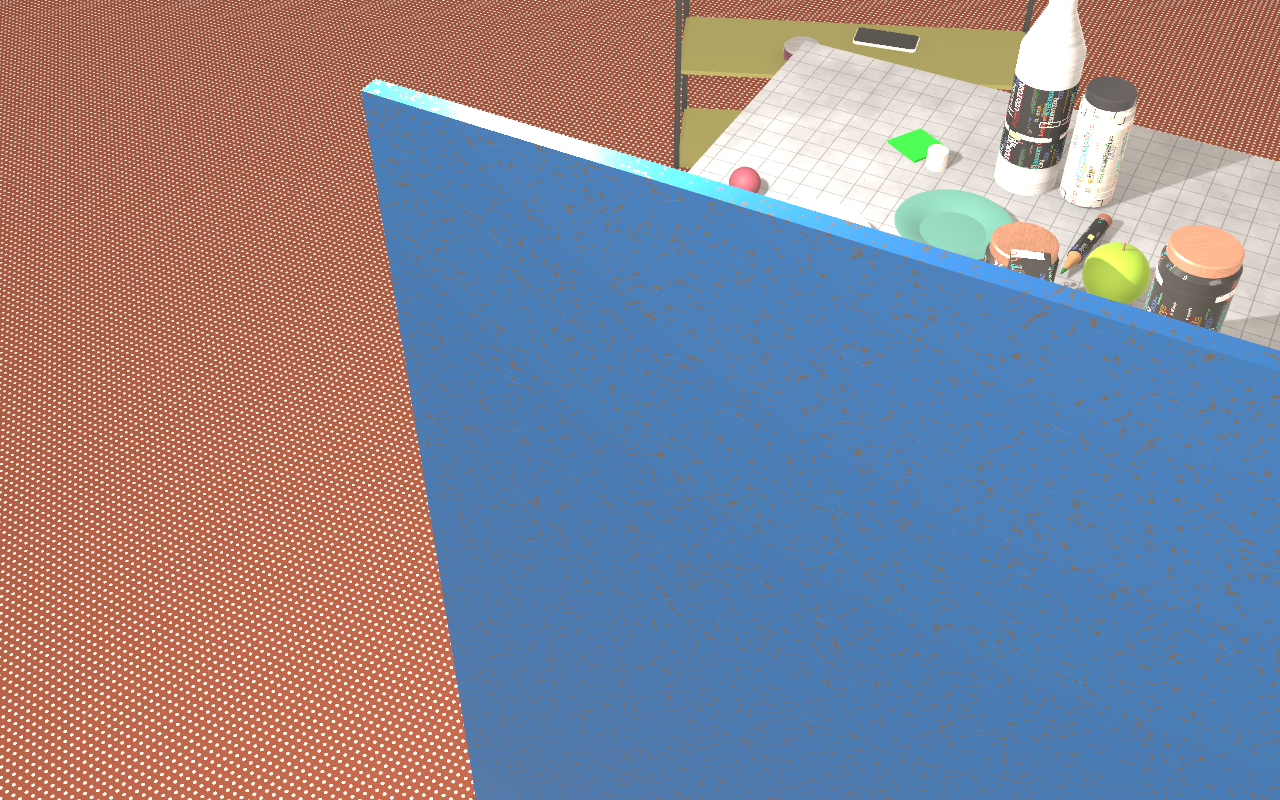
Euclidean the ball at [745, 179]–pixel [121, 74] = 2.56 m
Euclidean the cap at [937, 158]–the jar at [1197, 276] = 0.44 m
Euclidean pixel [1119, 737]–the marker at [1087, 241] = 0.68 m
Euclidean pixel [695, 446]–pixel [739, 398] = 0.08 m
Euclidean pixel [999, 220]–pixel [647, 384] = 0.69 m
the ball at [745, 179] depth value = 1.72 m
